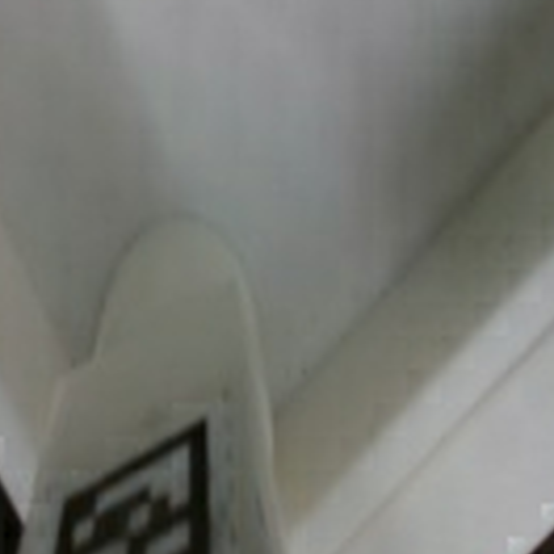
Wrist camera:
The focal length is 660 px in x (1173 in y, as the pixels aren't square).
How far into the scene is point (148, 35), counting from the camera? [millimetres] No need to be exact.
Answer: 126mm.
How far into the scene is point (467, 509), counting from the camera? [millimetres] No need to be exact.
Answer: 124mm.
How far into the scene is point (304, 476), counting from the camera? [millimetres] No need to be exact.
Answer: 127mm.
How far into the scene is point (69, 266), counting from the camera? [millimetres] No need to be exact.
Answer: 133mm.
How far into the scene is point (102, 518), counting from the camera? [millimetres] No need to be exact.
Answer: 79mm.
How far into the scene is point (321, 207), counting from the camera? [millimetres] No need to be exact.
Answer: 138mm.
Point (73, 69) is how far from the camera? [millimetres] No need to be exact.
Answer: 126mm.
